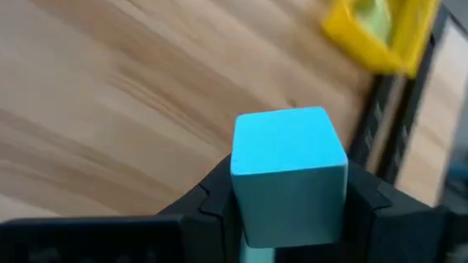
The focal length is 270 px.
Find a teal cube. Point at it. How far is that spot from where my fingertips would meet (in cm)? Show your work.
Where the fingertips would meet: pixel (282, 161), depth ~ 10.9 cm
Teal cube: pixel (289, 164), depth ~ 7.2 cm
Ahead = object depth - fingertip depth = 7.2 - 10.9 = -3.7 cm
Right of the fingertips ~ -0.2 cm
Down from the fingertips ~ -0.5 cm
Distance = sqrt(ahead**2 + right**2 + down**2) = sqrt((-3.7)**2 + (-0.2)**2 + (-0.5)**2) = 3.7 cm
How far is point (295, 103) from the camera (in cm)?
29.8
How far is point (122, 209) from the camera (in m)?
0.223
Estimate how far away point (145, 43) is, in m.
0.238
